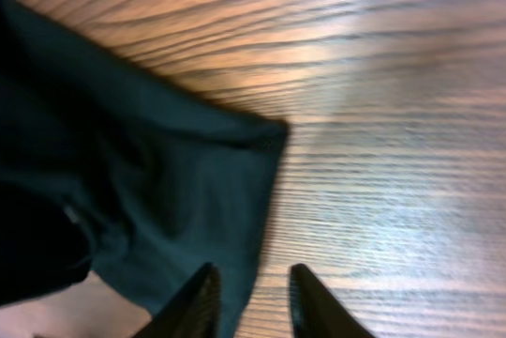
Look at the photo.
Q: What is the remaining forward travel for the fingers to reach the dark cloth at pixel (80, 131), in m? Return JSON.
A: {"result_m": 0.129}
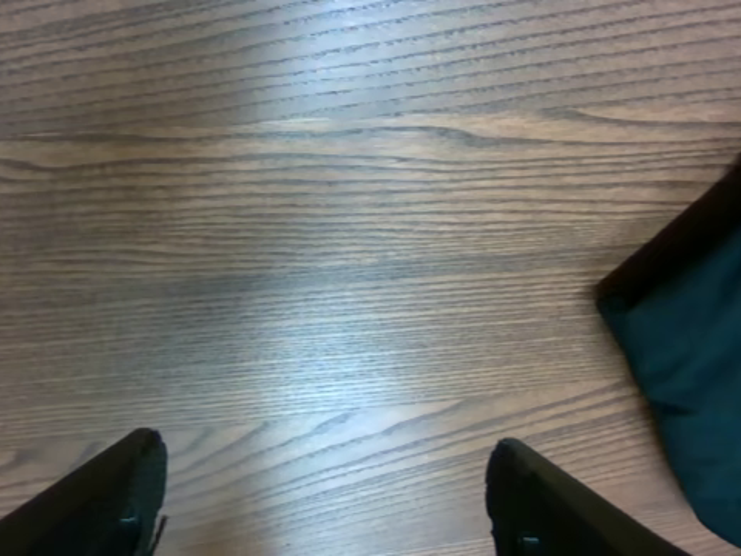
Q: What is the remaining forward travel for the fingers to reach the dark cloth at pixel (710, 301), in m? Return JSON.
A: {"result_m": 0.188}
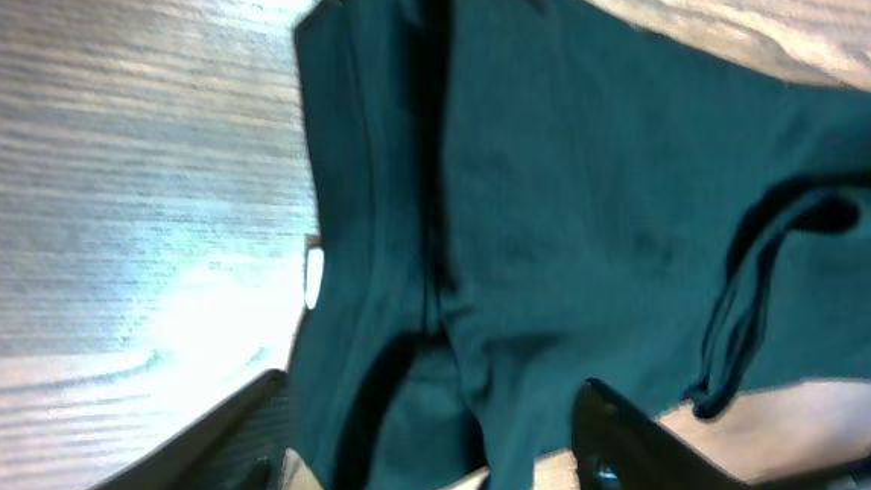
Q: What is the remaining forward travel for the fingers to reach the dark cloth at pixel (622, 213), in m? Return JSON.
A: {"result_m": 0.124}
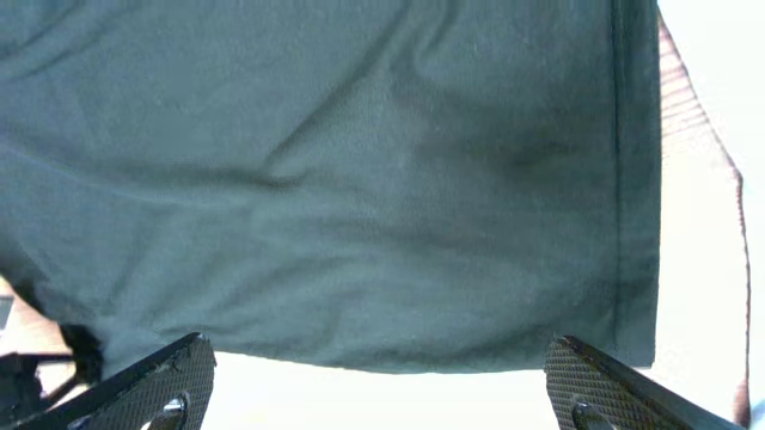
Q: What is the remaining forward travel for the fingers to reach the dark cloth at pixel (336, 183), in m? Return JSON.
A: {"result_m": 0.171}
